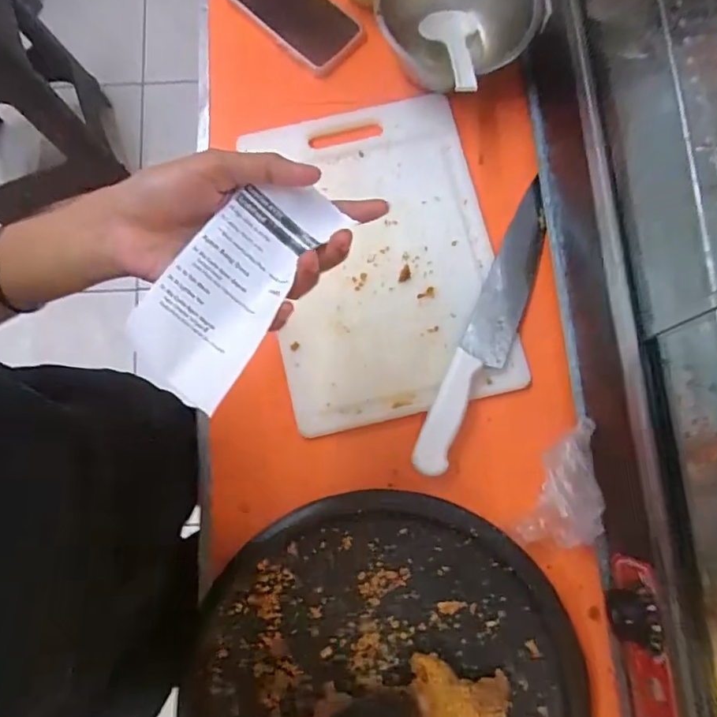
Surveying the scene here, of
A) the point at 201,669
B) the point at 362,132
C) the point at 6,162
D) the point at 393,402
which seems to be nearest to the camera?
the point at 201,669

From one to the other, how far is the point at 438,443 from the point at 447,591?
0.434ft

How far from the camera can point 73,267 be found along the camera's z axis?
1.038 ft

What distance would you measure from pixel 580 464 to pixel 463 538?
0.131 m

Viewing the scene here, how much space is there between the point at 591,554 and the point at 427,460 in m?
0.174

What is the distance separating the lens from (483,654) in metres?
0.480

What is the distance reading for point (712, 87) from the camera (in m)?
0.499

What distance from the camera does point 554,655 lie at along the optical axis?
0.468 meters

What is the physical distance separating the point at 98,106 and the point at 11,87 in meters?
0.316

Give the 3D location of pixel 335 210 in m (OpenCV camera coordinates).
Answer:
(-0.014, -0.088, 0.321)

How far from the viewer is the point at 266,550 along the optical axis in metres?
0.474

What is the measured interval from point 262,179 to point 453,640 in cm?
41.7

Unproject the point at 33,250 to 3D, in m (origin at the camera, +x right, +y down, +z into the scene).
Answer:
(-0.196, -0.065, 0.316)

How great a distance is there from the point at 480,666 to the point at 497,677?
1.8 cm

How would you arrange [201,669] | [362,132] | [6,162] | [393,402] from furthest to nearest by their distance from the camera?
[6,162]
[362,132]
[393,402]
[201,669]

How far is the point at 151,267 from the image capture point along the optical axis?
12.18 inches

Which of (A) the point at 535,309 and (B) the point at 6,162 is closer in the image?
(A) the point at 535,309

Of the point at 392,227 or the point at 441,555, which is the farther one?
the point at 392,227

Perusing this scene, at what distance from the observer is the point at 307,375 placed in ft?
1.801

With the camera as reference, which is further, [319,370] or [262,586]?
[319,370]

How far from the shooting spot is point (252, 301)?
0.315m

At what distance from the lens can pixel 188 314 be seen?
0.307 m

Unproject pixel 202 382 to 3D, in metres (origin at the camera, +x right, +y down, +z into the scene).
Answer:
(-0.090, 0.014, 0.302)
